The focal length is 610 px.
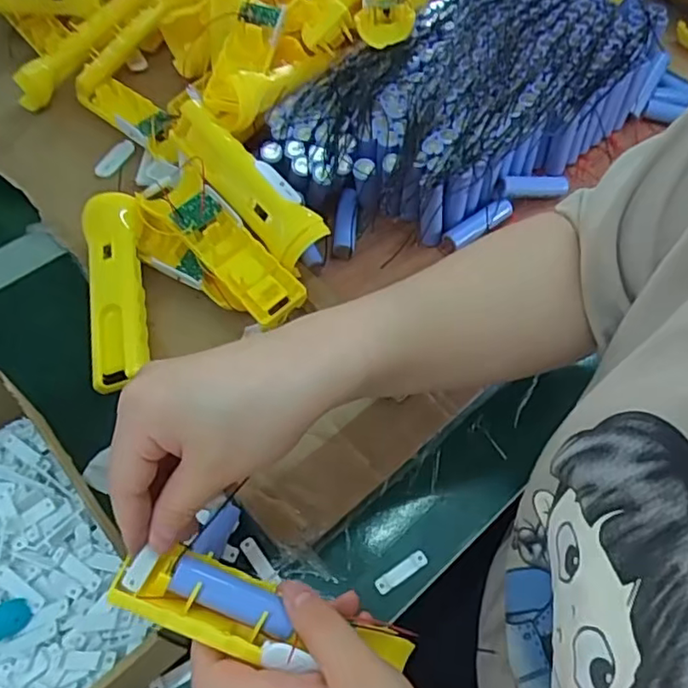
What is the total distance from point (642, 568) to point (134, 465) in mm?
213

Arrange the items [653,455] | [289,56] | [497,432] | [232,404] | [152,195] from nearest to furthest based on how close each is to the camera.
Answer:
[653,455] < [232,404] < [497,432] < [152,195] < [289,56]

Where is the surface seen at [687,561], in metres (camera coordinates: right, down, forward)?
(0.119, 0.075, 0.212)

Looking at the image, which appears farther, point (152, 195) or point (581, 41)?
point (581, 41)

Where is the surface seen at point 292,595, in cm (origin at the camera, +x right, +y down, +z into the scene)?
(-2.6, 12.6, 30.5)

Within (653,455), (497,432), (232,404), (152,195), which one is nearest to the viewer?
(653,455)

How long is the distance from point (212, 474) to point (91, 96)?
0.49m

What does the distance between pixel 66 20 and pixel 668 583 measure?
0.75m

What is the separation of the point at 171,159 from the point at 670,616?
0.50 m

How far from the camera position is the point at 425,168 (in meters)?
0.48

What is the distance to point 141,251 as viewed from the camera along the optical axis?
50.7 cm

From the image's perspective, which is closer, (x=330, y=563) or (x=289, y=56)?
(x=330, y=563)

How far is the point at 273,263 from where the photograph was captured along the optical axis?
1.521ft

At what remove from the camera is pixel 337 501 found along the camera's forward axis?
0.42 metres

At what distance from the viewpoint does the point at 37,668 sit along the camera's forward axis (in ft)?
1.11

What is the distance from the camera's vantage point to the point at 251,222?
47.7 centimetres

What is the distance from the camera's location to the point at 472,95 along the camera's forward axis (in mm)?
527

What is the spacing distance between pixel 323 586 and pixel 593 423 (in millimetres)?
212

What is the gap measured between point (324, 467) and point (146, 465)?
17.0 centimetres

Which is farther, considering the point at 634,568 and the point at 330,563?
the point at 330,563

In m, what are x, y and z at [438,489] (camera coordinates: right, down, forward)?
(0.066, 0.102, 0.429)

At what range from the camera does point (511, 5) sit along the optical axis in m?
0.60

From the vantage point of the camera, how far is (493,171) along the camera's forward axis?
48.4cm
